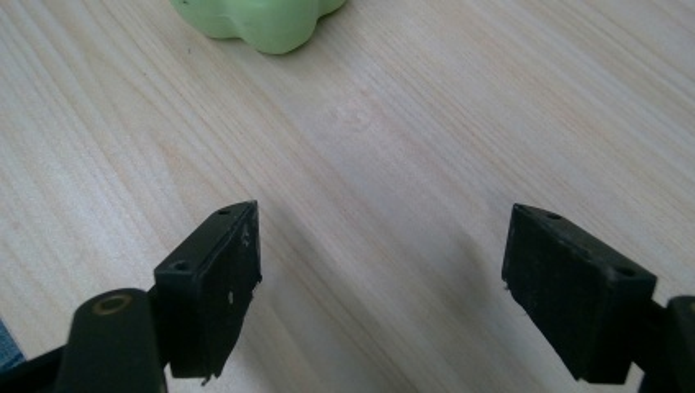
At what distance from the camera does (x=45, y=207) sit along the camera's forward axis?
11.6 centimetres

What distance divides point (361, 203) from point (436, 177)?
27mm

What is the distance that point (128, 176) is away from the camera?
11.9 cm

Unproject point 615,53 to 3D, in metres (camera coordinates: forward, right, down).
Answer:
(0.135, 0.103, -0.055)

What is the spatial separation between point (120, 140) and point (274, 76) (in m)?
0.058

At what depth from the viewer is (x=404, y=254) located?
4.51 inches

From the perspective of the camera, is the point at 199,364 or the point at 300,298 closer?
the point at 199,364

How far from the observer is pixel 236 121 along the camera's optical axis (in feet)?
0.408

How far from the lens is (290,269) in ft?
0.370

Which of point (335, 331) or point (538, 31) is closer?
point (335, 331)

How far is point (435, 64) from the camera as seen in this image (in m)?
0.132

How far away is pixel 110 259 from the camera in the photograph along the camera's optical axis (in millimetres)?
113

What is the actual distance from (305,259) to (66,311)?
0.246ft

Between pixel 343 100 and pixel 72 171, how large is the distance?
0.313 ft

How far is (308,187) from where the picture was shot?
119 mm

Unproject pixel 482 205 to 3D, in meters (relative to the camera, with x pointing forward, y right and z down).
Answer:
(0.119, 0.045, 0.003)

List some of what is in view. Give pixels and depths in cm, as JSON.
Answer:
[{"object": "green flower-shaped soap", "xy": [261, 20], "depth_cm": 10.8}]

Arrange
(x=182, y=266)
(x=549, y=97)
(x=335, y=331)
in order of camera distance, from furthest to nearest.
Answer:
(x=549, y=97) > (x=335, y=331) > (x=182, y=266)
